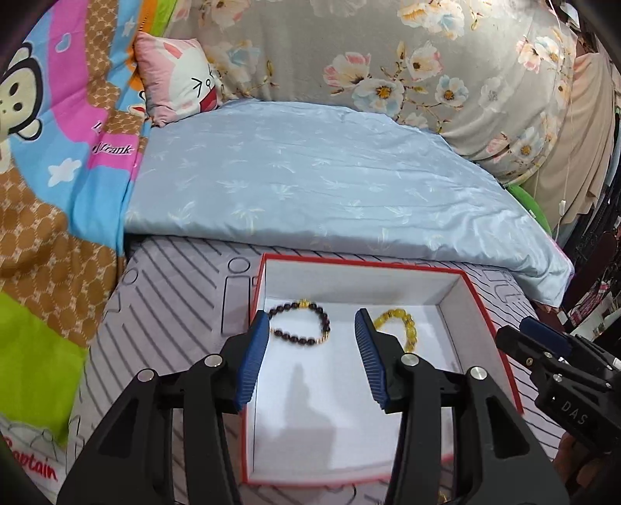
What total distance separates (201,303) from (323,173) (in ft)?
1.02

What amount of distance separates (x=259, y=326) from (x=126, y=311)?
0.665 ft

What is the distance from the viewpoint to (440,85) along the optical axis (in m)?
0.74

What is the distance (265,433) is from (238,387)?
0.429 feet

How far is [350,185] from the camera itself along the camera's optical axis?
408 mm

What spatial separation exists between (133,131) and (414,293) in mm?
589

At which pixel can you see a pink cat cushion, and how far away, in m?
(178, 78), 0.508 m

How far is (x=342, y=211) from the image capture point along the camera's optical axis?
0.34 m

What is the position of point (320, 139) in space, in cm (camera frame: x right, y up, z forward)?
(2.6, 30.2, 59.1)

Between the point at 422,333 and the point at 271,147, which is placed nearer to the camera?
the point at 422,333

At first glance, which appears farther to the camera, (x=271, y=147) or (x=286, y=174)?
(x=271, y=147)

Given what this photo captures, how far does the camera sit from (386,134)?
2.562 feet

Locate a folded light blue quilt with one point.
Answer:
(329, 183)

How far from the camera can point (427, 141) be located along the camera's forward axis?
86.6cm

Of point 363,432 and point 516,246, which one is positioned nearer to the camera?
point 363,432

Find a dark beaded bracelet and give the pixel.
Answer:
(300, 324)

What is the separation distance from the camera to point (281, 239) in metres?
0.29

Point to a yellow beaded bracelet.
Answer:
(399, 324)

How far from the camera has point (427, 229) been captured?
342 millimetres

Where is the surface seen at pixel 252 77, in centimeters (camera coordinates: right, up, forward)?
(-23.5, 70.8, 76.0)

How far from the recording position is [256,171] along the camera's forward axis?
38.5 cm
